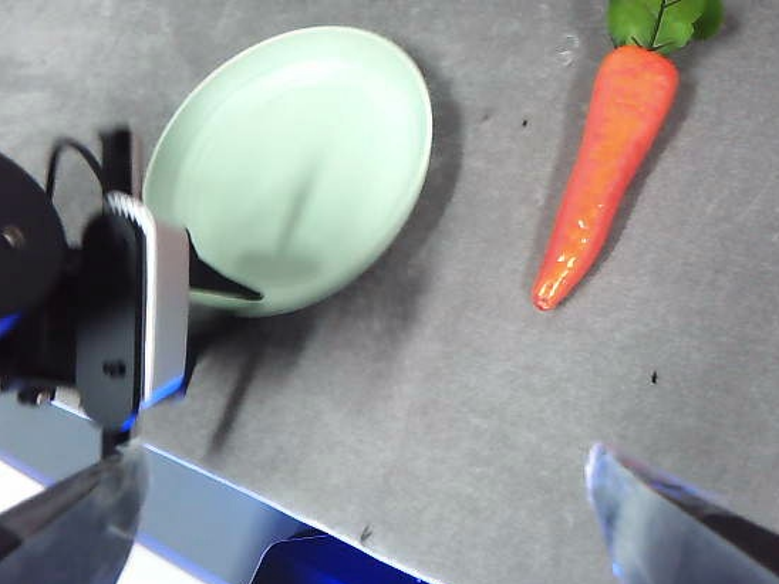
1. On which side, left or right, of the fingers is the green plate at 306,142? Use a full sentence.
Measured against the claw, the green plate at 306,142 lies left.
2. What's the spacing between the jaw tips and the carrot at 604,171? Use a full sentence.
The gap between the jaw tips and the carrot at 604,171 is about 0.241 metres.
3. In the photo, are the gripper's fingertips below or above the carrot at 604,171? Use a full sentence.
The gripper's fingertips appear below the carrot at 604,171 in the photo.
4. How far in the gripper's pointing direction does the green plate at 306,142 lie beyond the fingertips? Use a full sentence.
Moving straight along its axis, the tool tip reaches the level of the green plate at 306,142 after 0.330 metres.
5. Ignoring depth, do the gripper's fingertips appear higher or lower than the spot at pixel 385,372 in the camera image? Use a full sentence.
In the camera image, the gripper's fingertips appear lower than the spot at pixel 385,372.
